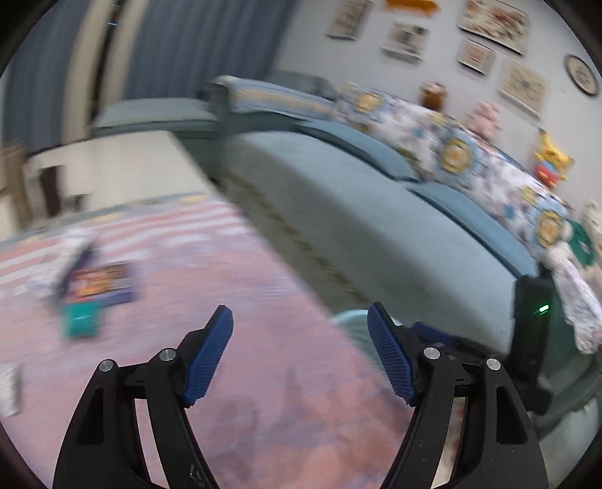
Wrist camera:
Prompt: I'm trying to figure out how much farther back the surface at column 241, row 72 is than the surface at column 380, row 219. Any idea? Measure in centimeters. Reply in plain English.
Response: The surface at column 241, row 72 is farther from the camera than the surface at column 380, row 219 by 114.3 cm.

Prompt: Need depth of the surface at column 380, row 335 from the camera. Measure in centimeters. Reply in plain English.
Response: The z-distance from the camera to the surface at column 380, row 335 is 9.8 cm.

Prompt: how far is it the surface at column 241, row 272 to the surface at column 380, row 219
Measure in centimeters. Reply in plain English.
Response: The surface at column 241, row 272 and the surface at column 380, row 219 sit about 41.2 cm from each other.

Prompt: Does the surface at column 392, row 124 or the surface at column 182, row 278 sit farther from the camera? Reply in plain English.
Response: Depth comparison of the surface at column 392, row 124 and the surface at column 182, row 278: the farther is the surface at column 392, row 124.

Prompt: Please report the distance between the lens and the surface at column 233, row 220. Measure in centimeters. Reply in plain English.
Response: The surface at column 233, row 220 appears at a camera distance of 40.6 cm.

